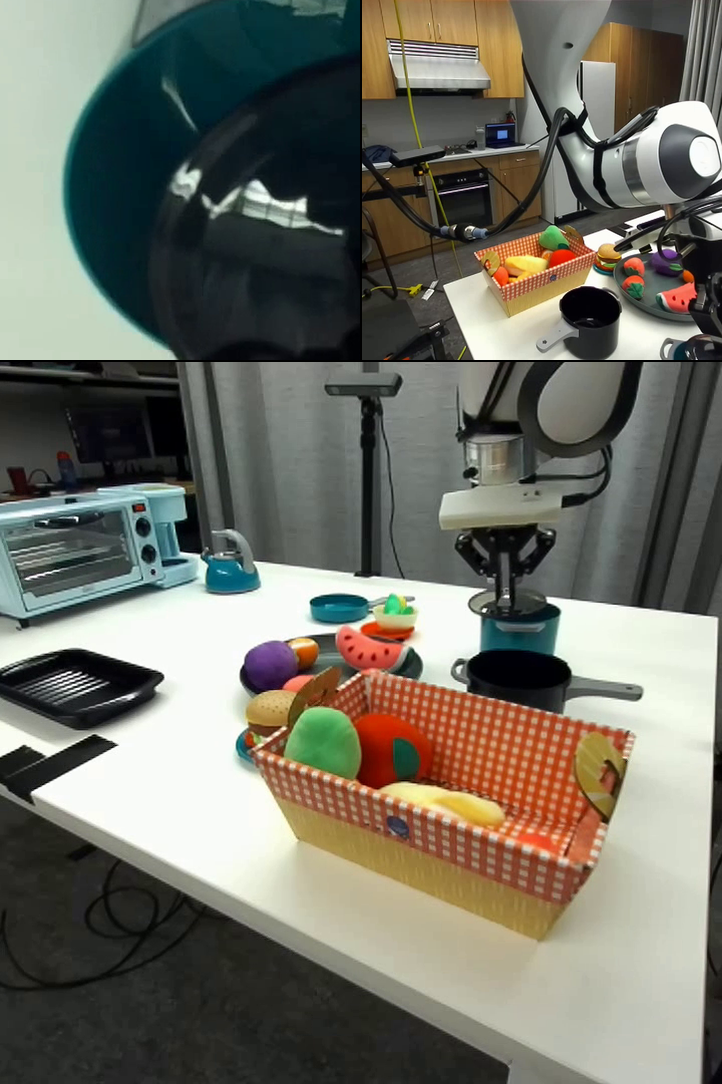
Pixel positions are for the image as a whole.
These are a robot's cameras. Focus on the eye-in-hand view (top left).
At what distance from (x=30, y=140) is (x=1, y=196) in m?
0.028

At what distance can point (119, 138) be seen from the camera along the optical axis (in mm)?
171

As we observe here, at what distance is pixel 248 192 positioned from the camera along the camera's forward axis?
163 millimetres

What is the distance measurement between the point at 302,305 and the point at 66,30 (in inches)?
4.97

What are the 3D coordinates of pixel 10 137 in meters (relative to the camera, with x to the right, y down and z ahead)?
(-0.056, -0.014, 0.281)

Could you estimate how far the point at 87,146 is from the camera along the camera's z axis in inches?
6.73

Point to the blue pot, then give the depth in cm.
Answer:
(113, 210), 18.0 cm

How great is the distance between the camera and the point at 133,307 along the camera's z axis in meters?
0.191

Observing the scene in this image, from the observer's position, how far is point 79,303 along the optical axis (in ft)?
1.066

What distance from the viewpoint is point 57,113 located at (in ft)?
0.896

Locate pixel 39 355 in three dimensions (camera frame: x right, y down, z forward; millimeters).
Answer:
(-58, 73, 347)

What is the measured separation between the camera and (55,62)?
262mm

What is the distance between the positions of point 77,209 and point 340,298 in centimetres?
6.0

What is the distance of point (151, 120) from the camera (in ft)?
0.557
